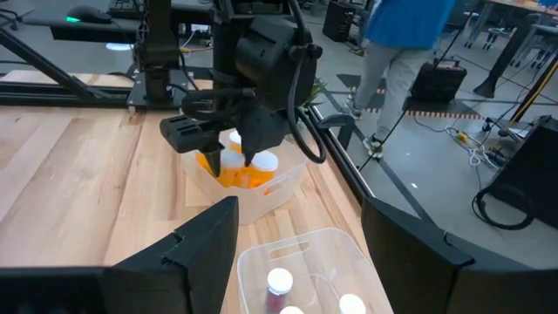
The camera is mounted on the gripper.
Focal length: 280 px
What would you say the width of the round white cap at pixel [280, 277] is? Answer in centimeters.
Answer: 2.5 cm.
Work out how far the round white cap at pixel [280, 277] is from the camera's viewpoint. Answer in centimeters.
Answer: 29.7 cm.
